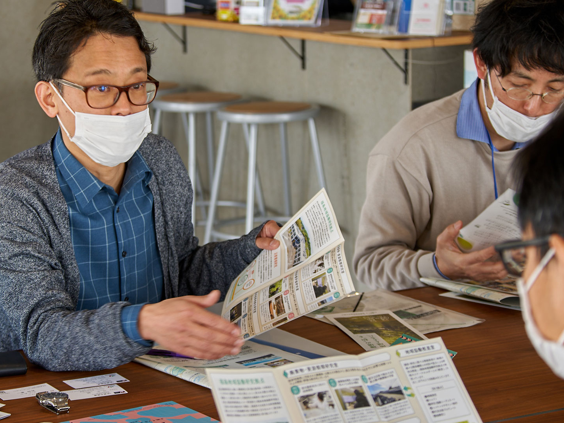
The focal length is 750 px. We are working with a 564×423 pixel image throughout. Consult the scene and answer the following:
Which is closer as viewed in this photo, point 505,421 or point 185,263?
point 505,421

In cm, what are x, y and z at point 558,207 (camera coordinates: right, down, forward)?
(28, 0, 75)

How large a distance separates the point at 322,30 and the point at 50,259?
2375mm

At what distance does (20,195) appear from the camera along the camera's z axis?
1.44m

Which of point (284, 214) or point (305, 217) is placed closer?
point (305, 217)

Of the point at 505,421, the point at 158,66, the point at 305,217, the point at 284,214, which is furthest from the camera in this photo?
the point at 158,66

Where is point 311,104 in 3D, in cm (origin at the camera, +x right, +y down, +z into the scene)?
(14, -51, 356)

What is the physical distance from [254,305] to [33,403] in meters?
0.41

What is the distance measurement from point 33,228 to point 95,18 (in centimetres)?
45

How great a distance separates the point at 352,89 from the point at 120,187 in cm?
199

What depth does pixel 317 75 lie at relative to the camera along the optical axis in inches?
143

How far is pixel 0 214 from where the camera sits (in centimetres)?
141

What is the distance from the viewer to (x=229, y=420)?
952 millimetres

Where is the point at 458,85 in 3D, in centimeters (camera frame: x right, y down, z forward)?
(76, -54, 326)

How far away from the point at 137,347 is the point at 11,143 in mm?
3935

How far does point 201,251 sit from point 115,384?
0.59m

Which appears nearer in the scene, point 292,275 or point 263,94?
point 292,275

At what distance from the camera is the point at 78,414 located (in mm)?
1102

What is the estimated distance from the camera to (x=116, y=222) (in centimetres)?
159

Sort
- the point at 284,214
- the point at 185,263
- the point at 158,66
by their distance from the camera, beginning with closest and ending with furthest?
the point at 185,263
the point at 284,214
the point at 158,66

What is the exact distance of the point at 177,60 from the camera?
450 cm

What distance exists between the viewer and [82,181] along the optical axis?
5.04ft

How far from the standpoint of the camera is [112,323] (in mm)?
1224
